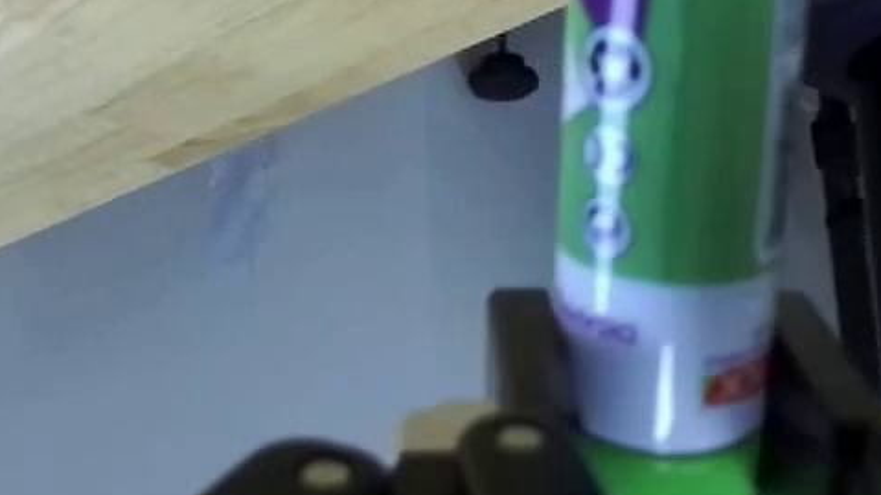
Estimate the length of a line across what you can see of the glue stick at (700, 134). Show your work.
Physical span ≈ 2.4 cm
Endpoints: (564, 123), (795, 143)
Span in pixels = √((795 − 564)² + (143 − 123)²) = 232 px
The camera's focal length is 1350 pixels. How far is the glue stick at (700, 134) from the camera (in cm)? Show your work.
Distance = focal length × physical span / span in pixels = 1350 × 2.4 / 232 = 14.0 cm
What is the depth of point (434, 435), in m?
0.134
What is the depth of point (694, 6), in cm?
13.3
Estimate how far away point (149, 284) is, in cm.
189.7
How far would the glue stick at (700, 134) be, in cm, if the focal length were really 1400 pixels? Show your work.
Distance = focal length × physical span / span in pixels = 1400 × 2.4 / 232 = 14.5 cm
